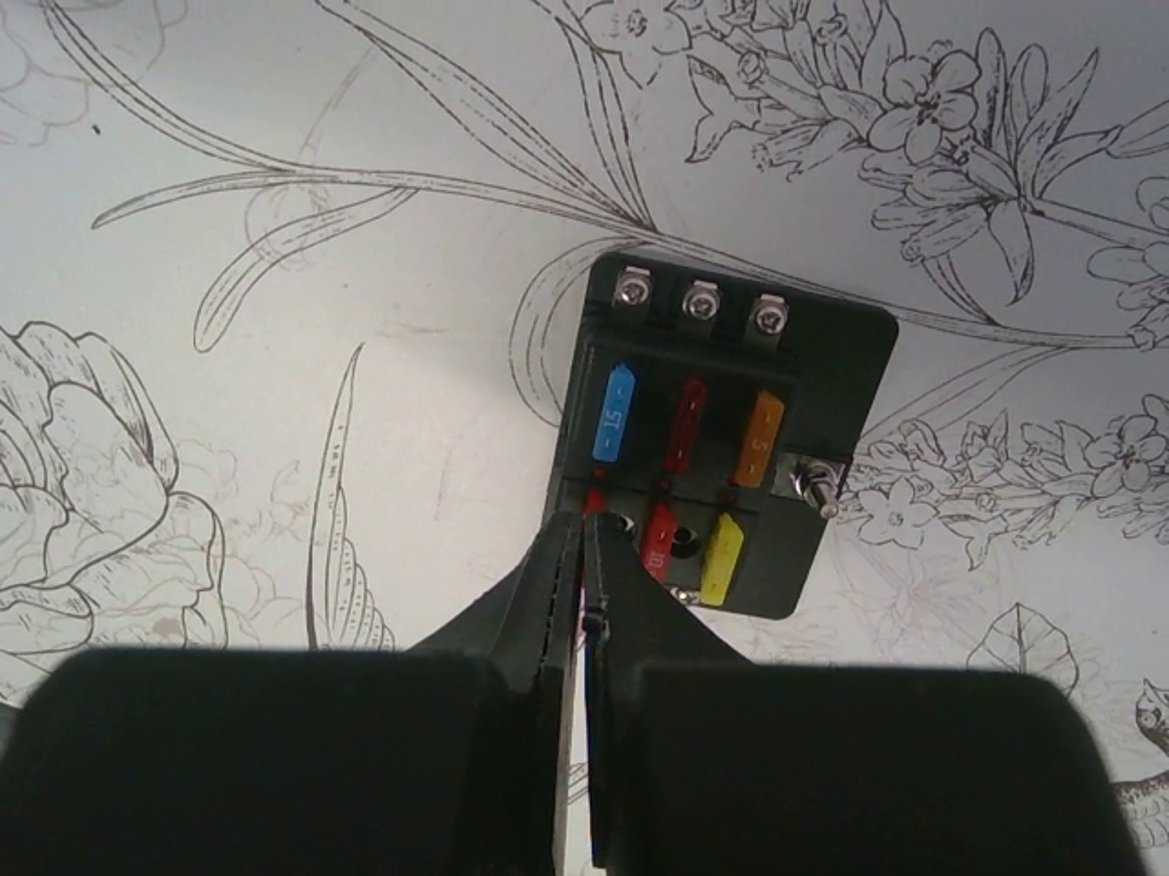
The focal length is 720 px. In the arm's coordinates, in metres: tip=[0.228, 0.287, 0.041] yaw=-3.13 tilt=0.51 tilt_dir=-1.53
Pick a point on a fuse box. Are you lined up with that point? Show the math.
Fuse box: pixel (720, 396)
Where the gripper would land: (567, 493)
Gap right in the image ≈ 0.033 m
Gap up in the image ≈ 0.024 m
Image right, in the arm's axes = (cos(yaw), sin(yaw)) = (cos(-3.13), sin(-3.13)) = (-1.000, -0.012)
Image up, in the arm's axes = (-sin(yaw), cos(yaw)) = (0.012, -1.000)
Move = gap right * image right + gap up * image up = 0.033 * (-1.000, -0.012) + 0.024 * (0.012, -1.000) = (-0.033, -0.024) m
Goal = tip + move = (0.228, 0.287) + (-0.033, -0.024) = (0.195, 0.263) m
Length of the move = sqrt((-0.033)^2 + (-0.024)^2) = 0.041 m
Lined up (within 0.02 m)? 0.041 >= 0.02, so no
